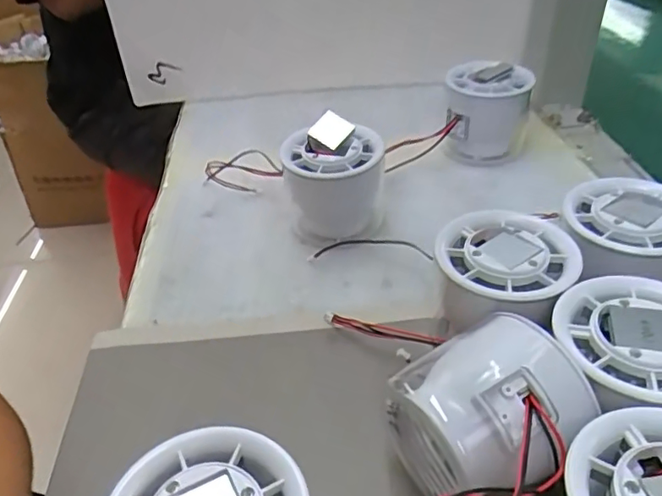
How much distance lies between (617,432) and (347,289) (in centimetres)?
15.9

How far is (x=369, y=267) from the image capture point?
0.31 meters

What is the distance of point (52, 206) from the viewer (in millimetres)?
1646

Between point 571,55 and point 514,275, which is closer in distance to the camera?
point 514,275

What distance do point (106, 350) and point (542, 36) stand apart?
52.6 centimetres

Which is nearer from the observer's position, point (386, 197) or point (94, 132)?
point (386, 197)

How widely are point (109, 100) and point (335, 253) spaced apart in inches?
27.20

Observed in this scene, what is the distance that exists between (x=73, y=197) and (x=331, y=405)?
5.105 feet

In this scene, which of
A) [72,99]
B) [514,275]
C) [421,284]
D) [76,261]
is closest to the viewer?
[514,275]

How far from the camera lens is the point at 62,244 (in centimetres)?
172.8

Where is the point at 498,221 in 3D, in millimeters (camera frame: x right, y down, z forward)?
(73, -12, 250)

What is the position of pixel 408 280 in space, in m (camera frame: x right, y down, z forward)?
(0.041, 0.017, 0.301)

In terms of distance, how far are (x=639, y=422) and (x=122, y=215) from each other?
41.33 inches

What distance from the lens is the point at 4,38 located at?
64.02 inches

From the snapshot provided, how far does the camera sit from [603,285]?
0.22 meters

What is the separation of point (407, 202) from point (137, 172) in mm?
694

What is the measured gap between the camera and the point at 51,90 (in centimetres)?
94.8

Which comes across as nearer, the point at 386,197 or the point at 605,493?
the point at 605,493

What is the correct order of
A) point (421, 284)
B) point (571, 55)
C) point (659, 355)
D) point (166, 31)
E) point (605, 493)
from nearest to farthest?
point (605, 493), point (659, 355), point (421, 284), point (166, 31), point (571, 55)

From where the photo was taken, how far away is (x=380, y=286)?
0.30 m

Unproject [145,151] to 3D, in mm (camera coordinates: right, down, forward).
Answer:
(-295, -154, 901)

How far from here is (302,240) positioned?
1.116 feet

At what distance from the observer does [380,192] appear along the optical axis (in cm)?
37.2
